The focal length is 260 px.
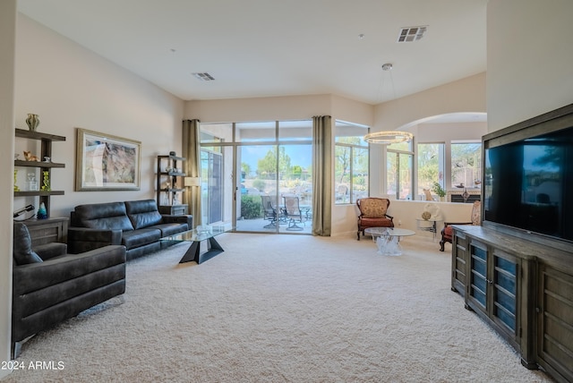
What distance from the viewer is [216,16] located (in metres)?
3.63

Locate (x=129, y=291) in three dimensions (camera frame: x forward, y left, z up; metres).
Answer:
(3.13, 1.88, -1.20)

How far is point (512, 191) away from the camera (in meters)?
2.61

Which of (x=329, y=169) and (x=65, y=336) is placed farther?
(x=329, y=169)

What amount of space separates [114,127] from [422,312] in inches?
232

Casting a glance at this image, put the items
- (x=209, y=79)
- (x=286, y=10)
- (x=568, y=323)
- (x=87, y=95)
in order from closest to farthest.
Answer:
(x=568, y=323), (x=286, y=10), (x=87, y=95), (x=209, y=79)

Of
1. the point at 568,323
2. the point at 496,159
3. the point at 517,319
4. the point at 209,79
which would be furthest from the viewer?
the point at 209,79

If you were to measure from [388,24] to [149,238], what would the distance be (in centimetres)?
508

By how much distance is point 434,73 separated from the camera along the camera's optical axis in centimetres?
530

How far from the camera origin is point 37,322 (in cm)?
199

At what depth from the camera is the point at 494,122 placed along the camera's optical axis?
3.14 meters

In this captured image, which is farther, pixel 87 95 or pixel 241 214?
pixel 241 214

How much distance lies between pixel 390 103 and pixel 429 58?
2.27 metres

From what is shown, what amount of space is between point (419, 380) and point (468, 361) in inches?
20.3

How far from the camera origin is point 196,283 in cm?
340

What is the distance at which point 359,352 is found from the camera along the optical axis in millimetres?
2010

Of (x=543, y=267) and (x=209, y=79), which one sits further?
(x=209, y=79)

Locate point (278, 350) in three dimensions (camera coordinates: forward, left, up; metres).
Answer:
(2.02, 0.06, -1.23)

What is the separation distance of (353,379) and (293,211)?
212 inches

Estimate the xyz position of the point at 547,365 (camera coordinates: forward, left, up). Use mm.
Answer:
(1732, -1730, -1155)

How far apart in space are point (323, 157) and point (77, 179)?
5.03 m

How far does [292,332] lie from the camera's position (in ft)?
7.45

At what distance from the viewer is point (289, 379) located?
1.71m
